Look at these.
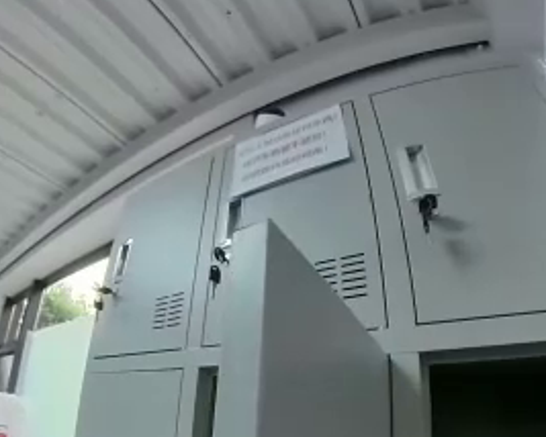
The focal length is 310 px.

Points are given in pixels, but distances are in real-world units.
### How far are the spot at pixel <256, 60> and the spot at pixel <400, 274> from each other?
1556 millimeters

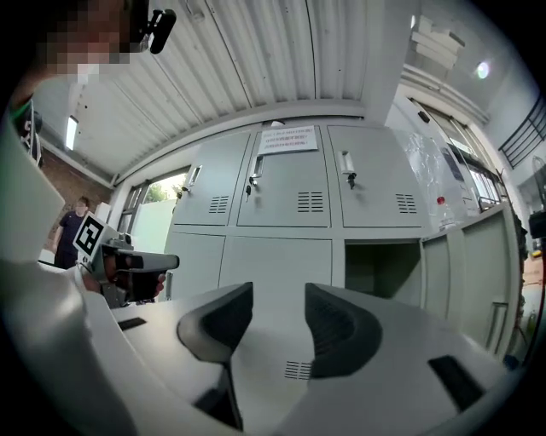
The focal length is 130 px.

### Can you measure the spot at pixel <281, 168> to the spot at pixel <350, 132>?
312 millimeters

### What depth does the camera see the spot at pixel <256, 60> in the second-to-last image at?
1630 millimeters

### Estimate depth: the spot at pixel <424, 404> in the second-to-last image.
257 millimeters

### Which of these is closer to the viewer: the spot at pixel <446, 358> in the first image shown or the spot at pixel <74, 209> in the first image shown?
the spot at pixel <446, 358> in the first image shown

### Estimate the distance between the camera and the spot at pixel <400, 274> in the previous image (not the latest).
353 millimeters

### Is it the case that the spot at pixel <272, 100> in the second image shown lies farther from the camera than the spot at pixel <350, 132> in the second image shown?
yep

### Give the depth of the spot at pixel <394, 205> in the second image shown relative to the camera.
283 millimeters

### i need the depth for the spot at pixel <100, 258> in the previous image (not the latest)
2333 millimeters

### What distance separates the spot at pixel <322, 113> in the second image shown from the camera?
1055 millimeters

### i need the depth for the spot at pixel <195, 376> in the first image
386 millimeters

